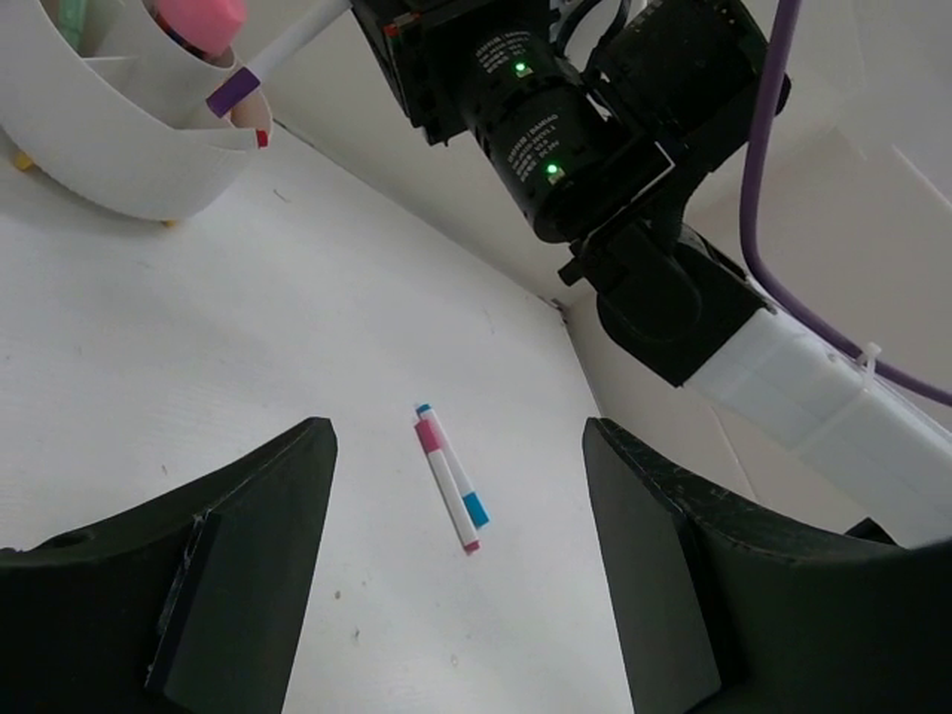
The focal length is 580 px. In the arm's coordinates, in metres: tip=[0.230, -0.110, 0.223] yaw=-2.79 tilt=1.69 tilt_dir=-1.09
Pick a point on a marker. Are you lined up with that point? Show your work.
Marker: pixel (424, 430)
Going straight down, the gripper lands at: (81, 671)
Gap right in the image ~ 0.175 m
Gap up in the image ~ 0.257 m
Image right, in the arm's axes = (cos(yaw), sin(yaw)) = (cos(-2.79), sin(-2.79)) = (-0.939, -0.344)
Image up, in the arm's axes = (-sin(yaw), cos(yaw)) = (0.344, -0.939)
Move = gap right * image right + gap up * image up = 0.175 * (-0.939, -0.344) + 0.257 * (0.344, -0.939) = (-0.076, -0.302) m
New position = tip + move = (0.230, -0.110) + (-0.076, -0.302) = (0.154, -0.412) m
Distance to move = sqrt((-0.076)**2 + (-0.302)**2) = 0.311 m
Lined up (within 0.02 m)? 0.311 >= 0.02, so no
